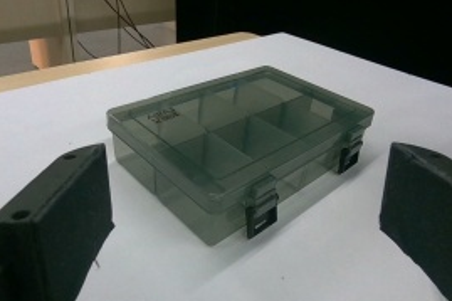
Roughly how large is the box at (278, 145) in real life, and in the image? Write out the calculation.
True size ≈ 20.5 cm
Endpoints: (141, 184), (371, 119)
Size in pixels = √((371 - 141)² + (184 - 119)²) = 239 px
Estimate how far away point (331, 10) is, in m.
1.045
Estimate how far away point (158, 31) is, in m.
2.522
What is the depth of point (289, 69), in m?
0.537
